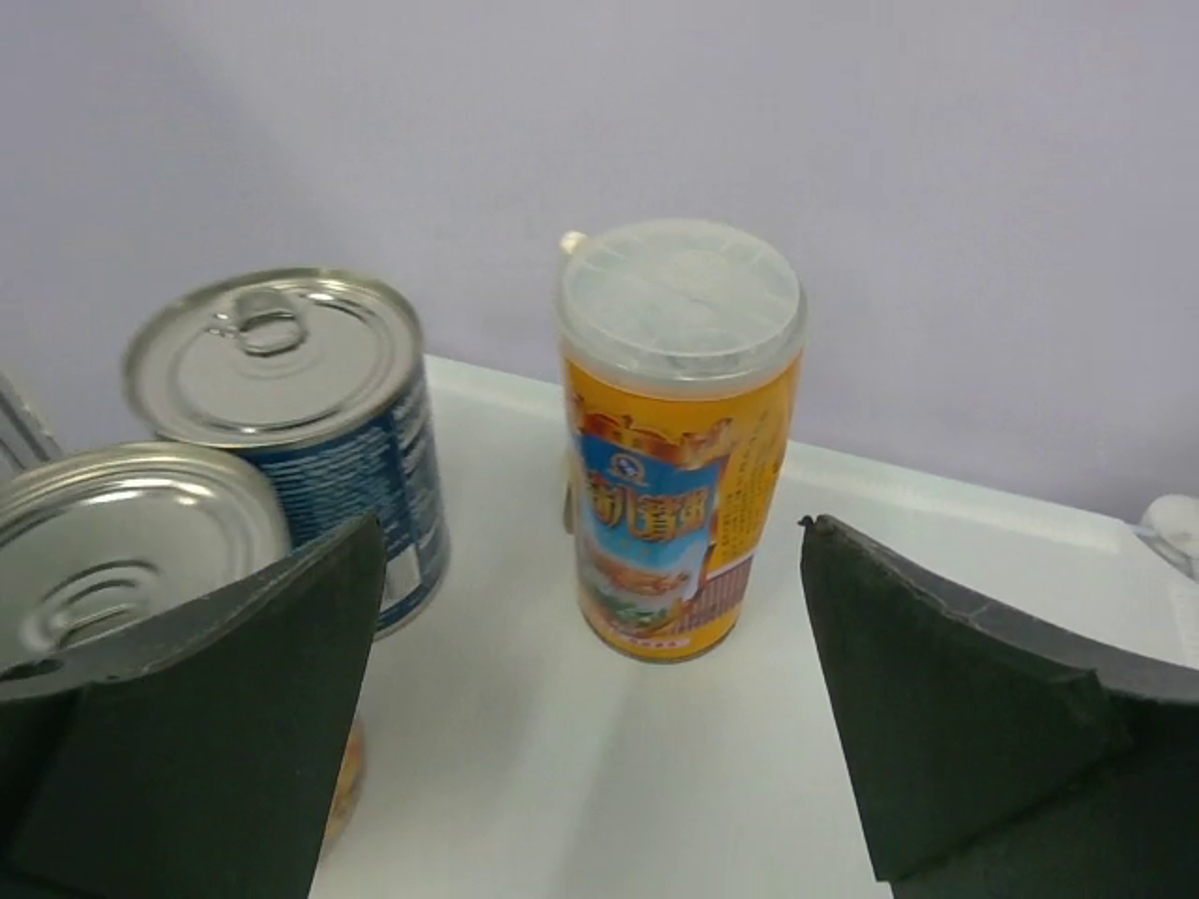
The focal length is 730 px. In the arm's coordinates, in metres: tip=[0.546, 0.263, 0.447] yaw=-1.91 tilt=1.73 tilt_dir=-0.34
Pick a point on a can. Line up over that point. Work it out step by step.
Can: pixel (289, 369)
Going straight down, the gripper lands at: (585, 794)
Gap right in the picture ≈ -0.092 m
Gap up in the picture ≈ 0.082 m
Picture right, in the arm's axes = (cos(yaw), sin(yaw)) = (cos(-1.91), sin(-1.91)) = (-0.333, -0.943)
Picture up, in the arm's axes = (-sin(yaw), cos(yaw)) = (0.943, -0.333)
Move = gap right × picture right + gap up × picture up = -0.092 × (-0.333, -0.943) + 0.082 × (0.943, -0.333) = (0.108, 0.059) m
New position = tip + move = (0.546, 0.263) + (0.108, 0.059) = (0.654, 0.322) m
Distance to move = √(0.108² + 0.059²) = 0.123 m
Lined up to begin with (within 0.02 m)? 0.123 ≥ 0.02, so no
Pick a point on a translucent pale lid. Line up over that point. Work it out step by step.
Translucent pale lid: pixel (671, 304)
Going straight down, the gripper lands at: (585, 794)
Gap right in the picture ≈ 0.020 m
Gap up in the picture ≈ 0.061 m
Picture right, in the arm's axes = (cos(yaw), sin(yaw)) = (cos(-1.91), sin(-1.91)) = (-0.333, -0.943)
Picture up, in the arm's axes = (-sin(yaw), cos(yaw)) = (0.943, -0.333)
Move = gap right × picture right + gap up × picture up = 0.020 × (-0.333, -0.943) + 0.061 × (0.943, -0.333) = (0.051, -0.039) m
New position = tip + move = (0.546, 0.263) + (0.051, -0.039) = (0.597, 0.224) m
Distance to move = √(0.051² + (-0.039)²) = 0.064 m
Lined up to begin with (within 0.02 m)? 0.064 ≥ 0.02, so no
